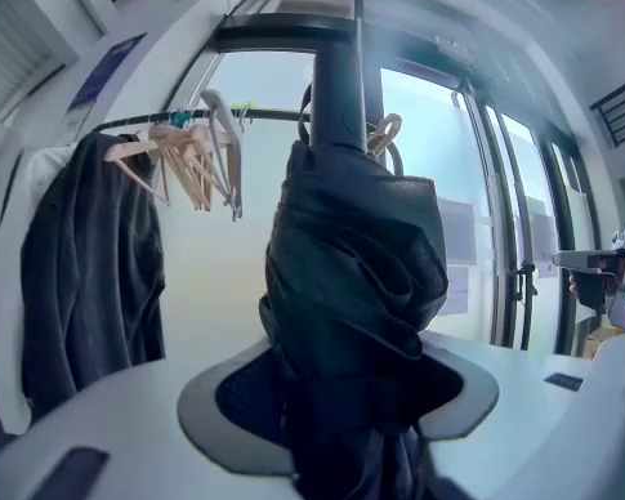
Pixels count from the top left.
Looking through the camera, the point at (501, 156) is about 74 cm away.
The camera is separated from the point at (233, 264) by 70 cm.
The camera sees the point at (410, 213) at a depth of 7 cm.
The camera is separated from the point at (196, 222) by 72 cm.
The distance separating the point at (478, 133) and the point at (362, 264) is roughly 128 cm.
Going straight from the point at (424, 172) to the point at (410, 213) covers 87 cm.
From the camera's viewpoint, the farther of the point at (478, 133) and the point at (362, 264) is the point at (478, 133).
